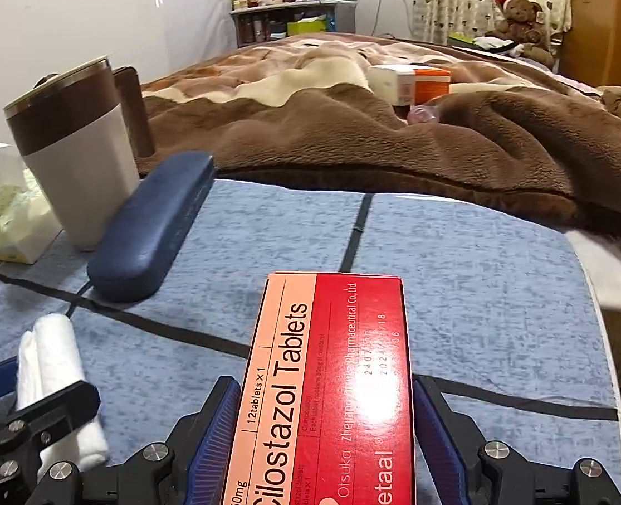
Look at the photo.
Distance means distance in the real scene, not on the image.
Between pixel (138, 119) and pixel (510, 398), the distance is 0.321 m.
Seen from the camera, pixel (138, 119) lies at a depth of 0.252 m.
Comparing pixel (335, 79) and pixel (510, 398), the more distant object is pixel (335, 79).
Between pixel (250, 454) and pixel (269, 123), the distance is 0.457 m.
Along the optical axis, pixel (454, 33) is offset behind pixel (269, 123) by 1.310 m.
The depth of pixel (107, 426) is 0.124 m.
